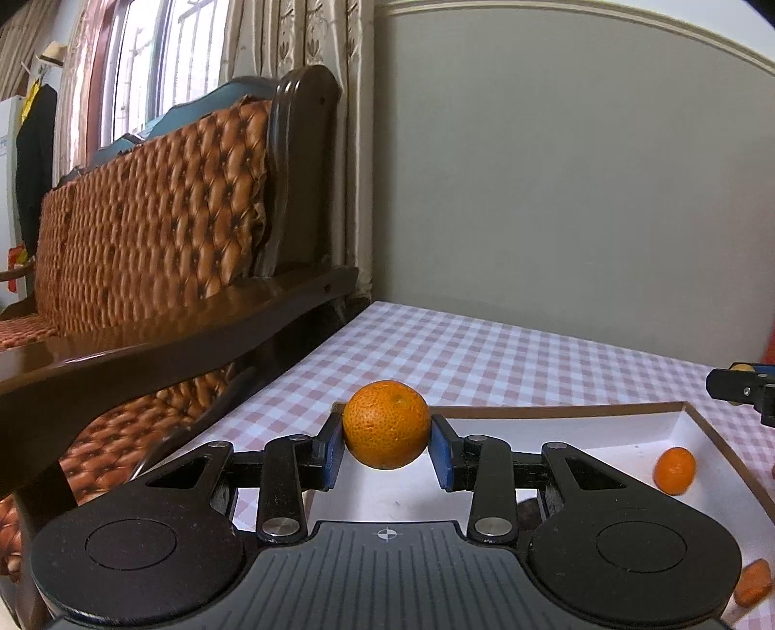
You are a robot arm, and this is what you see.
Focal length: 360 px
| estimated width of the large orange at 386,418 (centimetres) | 3.3 |
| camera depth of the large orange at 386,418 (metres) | 0.129 |
